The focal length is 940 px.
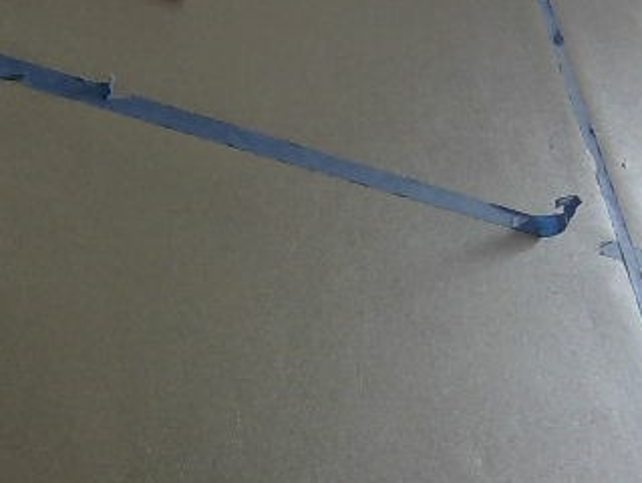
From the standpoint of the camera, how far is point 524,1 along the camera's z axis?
52.9 centimetres

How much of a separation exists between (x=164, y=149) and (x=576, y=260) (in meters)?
0.206

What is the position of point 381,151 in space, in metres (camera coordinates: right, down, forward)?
(0.024, -0.036, 0.384)

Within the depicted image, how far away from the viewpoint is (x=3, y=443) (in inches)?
9.03

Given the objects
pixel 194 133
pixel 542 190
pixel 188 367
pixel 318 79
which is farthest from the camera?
pixel 542 190

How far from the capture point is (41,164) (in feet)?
0.917

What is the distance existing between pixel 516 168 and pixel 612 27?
192 mm

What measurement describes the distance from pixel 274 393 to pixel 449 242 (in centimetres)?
12.2

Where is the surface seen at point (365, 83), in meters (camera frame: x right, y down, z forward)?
(0.018, -0.067, 0.402)

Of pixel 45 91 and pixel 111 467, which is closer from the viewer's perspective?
pixel 111 467

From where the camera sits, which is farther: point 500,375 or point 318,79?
point 318,79

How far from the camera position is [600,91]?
0.528 m

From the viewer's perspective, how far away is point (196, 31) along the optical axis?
1.157ft

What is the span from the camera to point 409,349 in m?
0.336

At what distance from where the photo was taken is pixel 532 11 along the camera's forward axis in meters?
0.528

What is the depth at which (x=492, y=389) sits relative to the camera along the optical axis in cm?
35.1

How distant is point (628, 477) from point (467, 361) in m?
0.084

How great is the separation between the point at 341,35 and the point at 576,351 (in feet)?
0.544

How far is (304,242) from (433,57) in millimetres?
152

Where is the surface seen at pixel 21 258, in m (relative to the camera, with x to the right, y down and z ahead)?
(-0.085, 0.005, 0.259)

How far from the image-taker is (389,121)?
1.303 feet

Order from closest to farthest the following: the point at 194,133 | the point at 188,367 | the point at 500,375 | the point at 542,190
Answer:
the point at 188,367
the point at 194,133
the point at 500,375
the point at 542,190

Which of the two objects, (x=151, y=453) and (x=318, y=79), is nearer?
(x=151, y=453)
